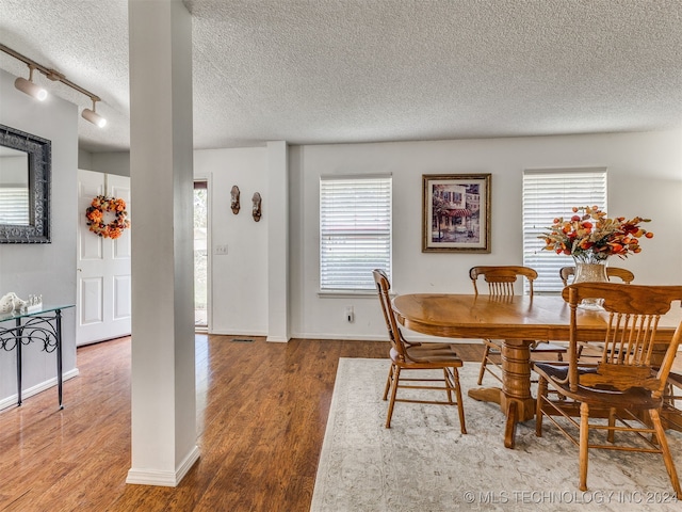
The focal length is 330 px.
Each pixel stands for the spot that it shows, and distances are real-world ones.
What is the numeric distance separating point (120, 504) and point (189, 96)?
76.6 inches

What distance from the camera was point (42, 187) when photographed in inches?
104

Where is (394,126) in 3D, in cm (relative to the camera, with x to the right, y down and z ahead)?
(57, -136, 342)

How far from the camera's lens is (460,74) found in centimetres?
240

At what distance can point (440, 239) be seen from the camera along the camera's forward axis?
3.88 m

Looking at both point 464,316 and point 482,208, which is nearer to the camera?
point 464,316

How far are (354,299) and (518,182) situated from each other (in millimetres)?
2364

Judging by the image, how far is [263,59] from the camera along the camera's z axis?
2.22 metres

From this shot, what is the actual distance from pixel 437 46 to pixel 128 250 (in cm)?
411

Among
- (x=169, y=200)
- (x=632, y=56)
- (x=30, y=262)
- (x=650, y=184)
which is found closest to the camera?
(x=169, y=200)

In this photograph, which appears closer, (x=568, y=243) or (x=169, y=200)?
(x=169, y=200)

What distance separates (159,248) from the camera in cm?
153

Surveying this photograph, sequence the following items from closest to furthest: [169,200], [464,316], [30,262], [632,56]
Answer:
[169,200], [464,316], [632,56], [30,262]

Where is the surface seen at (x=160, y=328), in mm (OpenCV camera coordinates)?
(-852, 339, 1535)

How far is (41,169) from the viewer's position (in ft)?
8.61

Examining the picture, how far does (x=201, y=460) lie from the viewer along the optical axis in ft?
5.71

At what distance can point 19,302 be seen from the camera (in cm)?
225

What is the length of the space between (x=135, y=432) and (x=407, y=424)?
5.01 feet

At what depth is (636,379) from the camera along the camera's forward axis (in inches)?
59.7

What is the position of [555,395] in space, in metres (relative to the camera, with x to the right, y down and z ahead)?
(1.61, 1.04, 2.44)

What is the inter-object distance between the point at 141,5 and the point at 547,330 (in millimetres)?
2499

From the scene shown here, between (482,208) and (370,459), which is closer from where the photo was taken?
(370,459)

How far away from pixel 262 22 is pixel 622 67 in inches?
97.3
